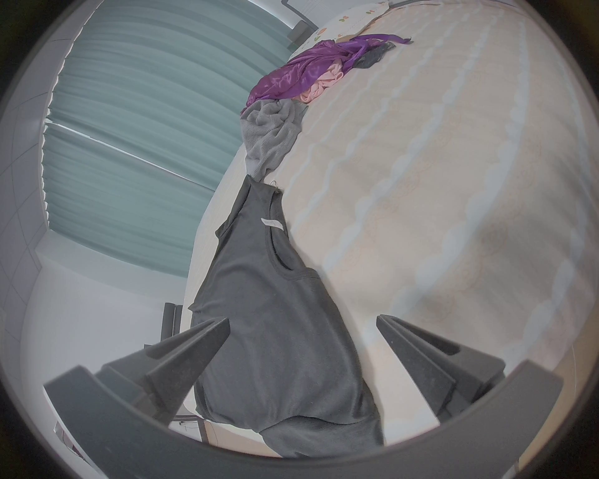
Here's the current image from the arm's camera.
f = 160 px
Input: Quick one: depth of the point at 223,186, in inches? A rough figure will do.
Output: 35 in or so.
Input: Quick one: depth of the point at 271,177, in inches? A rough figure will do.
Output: 13 in or so.
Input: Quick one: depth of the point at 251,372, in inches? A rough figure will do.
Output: 7 in or so.
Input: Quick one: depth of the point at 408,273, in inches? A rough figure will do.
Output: 4 in or so.
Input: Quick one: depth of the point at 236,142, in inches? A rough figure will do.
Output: 52 in or so.
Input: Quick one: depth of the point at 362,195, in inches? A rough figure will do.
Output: 6 in or so.
